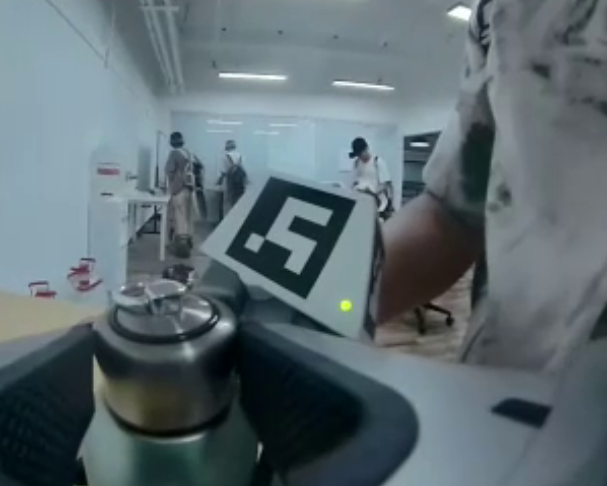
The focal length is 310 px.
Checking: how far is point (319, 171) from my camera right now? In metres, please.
The depth is 6.478 m.
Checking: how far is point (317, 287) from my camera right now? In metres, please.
The depth is 0.149 m.
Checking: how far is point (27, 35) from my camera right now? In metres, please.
The depth is 0.870 m.
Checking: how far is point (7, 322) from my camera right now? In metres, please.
The depth is 0.523 m.
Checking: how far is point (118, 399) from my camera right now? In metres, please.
The depth is 0.096 m.
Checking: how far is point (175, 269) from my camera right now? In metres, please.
The depth is 2.934 m.
